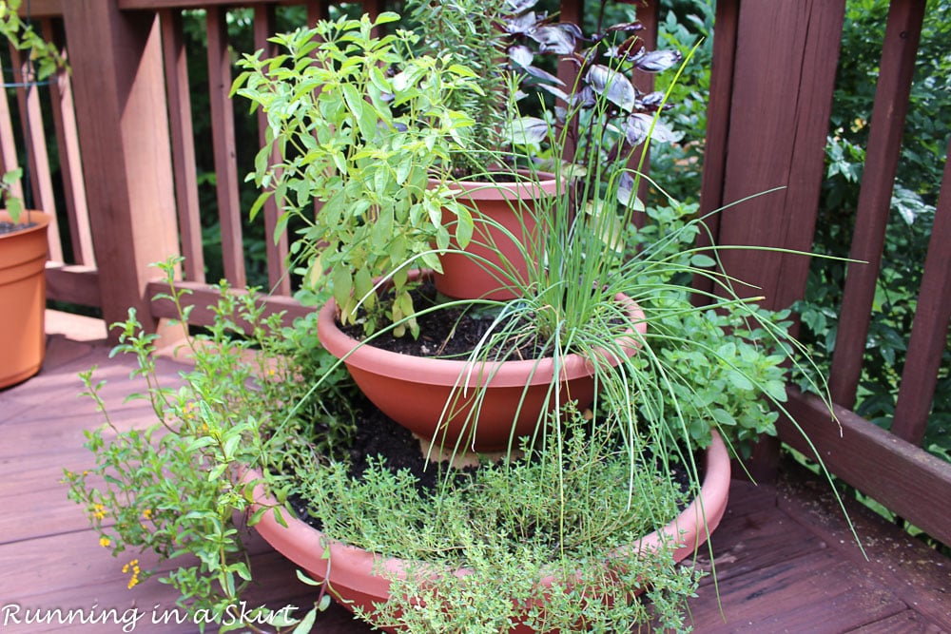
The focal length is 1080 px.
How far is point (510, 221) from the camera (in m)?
1.525
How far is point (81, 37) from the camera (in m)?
2.175
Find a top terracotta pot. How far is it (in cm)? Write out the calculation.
Pixel: (494, 237)
Edges: (462, 298), (530, 172)
Size in pixels = sqrt((530 - 462)^2 + (298 - 172)^2) = 143 px
Actual size: about 20.2 cm
Depth = focal length * actual size / size in pixels = 1080 * 20.2 / 143 = 152.6 cm
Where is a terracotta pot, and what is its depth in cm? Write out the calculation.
Pixel: (463, 388)
Edges: (320, 342), (591, 396)
Size in pixels = sqrt((591 - 320)^2 + (396 - 342)^2) = 276 px
Actual size: about 35.9 cm
Depth = focal length * actual size / size in pixels = 1080 * 35.9 / 276 = 140.5 cm
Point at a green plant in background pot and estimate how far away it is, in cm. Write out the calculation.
Pixel: (359, 156)
Edges: (336, 22), (401, 330)
Size in pixels = sqrt((401 - 336)^2 + (330 - 22)^2) = 315 px
Actual size: about 41.5 cm
Depth = focal length * actual size / size in pixels = 1080 * 41.5 / 315 = 142.3 cm
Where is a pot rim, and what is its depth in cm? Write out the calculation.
Pixel: (379, 566)
Edges: (265, 539), (726, 509)
Size in pixels = sqrt((726 - 265)^2 + (539 - 509)^2) = 462 px
Actual size: about 57.0 cm
Depth = focal length * actual size / size in pixels = 1080 * 57.0 / 462 = 133.2 cm
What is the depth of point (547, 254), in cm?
145.2
